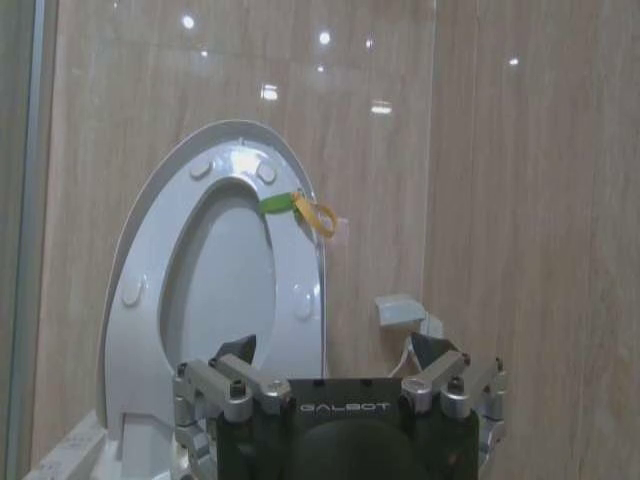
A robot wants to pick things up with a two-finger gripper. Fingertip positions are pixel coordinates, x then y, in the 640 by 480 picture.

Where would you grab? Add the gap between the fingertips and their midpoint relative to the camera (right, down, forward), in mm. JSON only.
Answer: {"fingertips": [[300, 228], [316, 208]], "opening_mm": 42, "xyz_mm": [-26, -33, 601]}

